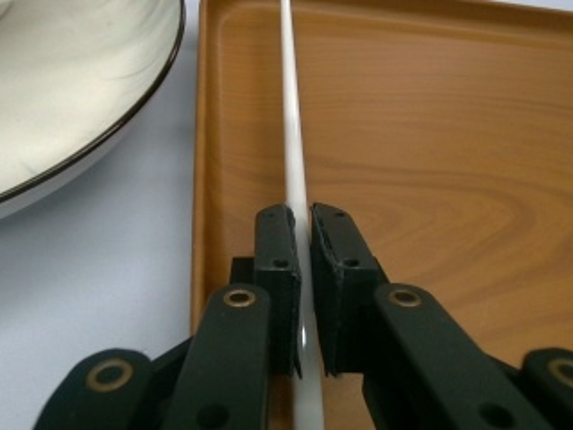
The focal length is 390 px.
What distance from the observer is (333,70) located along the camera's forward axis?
0.168m

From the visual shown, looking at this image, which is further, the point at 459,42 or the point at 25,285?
the point at 459,42

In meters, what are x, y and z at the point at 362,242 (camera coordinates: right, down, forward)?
(0.016, 0.006, 0.084)

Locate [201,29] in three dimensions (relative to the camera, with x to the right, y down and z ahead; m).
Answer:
(-0.033, -0.071, 0.147)

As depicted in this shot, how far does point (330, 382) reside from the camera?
8.5cm

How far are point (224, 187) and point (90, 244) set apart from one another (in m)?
0.043

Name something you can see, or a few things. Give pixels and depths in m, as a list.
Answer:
- white chopstick (290, 135): 0.133 m
- wooden tray (462, 180): 0.149 m

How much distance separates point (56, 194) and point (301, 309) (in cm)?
8.2

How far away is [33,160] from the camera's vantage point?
109mm

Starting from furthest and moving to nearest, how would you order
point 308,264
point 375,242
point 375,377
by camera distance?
point 375,242, point 308,264, point 375,377

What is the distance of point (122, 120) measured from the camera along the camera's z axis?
9.3 centimetres

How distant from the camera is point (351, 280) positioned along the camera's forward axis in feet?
0.247

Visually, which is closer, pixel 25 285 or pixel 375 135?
pixel 25 285

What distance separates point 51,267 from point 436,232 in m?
0.119

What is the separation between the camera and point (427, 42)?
19.6cm

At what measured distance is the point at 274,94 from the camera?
152 millimetres

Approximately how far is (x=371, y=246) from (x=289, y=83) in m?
0.066

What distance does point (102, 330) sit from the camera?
0.317 feet
